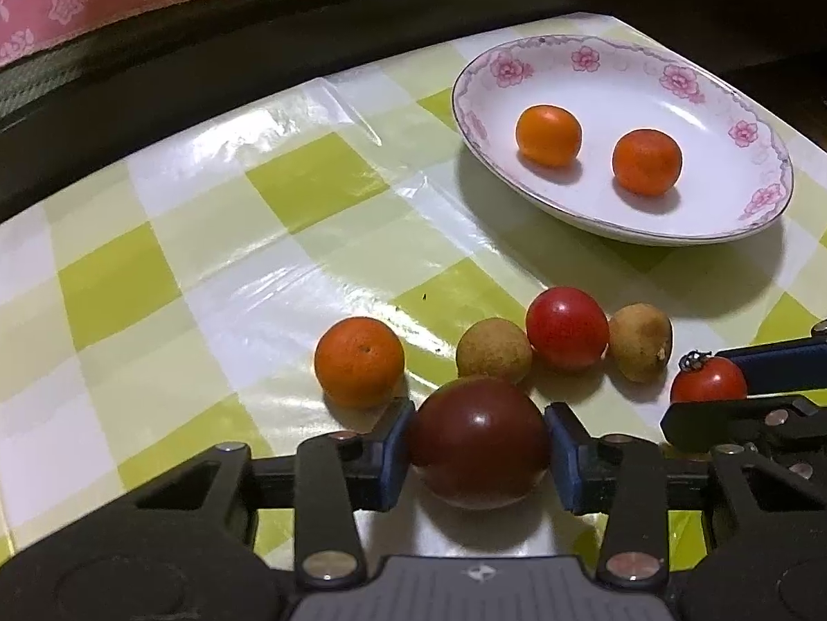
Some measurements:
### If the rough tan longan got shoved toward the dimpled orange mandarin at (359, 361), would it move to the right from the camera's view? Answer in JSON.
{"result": "no"}

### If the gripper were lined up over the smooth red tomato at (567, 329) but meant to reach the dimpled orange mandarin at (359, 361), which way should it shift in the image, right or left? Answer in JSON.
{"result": "left"}

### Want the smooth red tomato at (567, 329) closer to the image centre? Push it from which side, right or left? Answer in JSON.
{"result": "right"}

